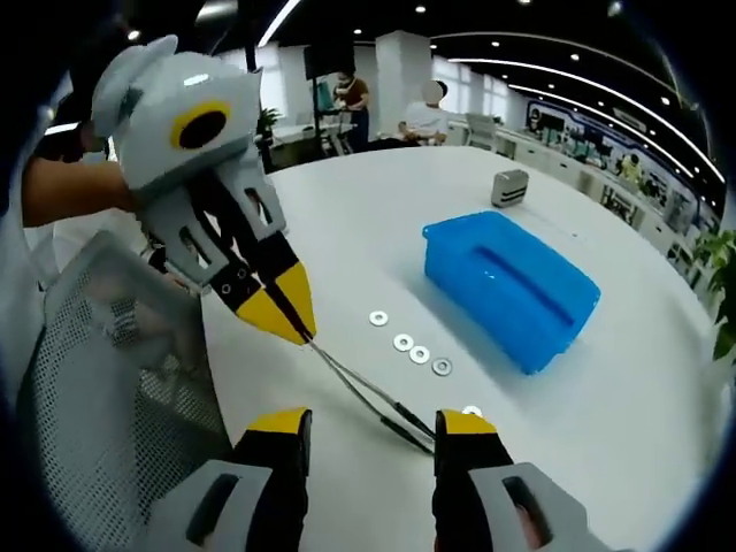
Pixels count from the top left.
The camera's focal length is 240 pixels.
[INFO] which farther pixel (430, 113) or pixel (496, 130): pixel (496, 130)
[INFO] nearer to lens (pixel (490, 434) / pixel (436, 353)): pixel (490, 434)
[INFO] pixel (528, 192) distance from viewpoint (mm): 493
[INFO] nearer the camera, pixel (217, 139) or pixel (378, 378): pixel (217, 139)
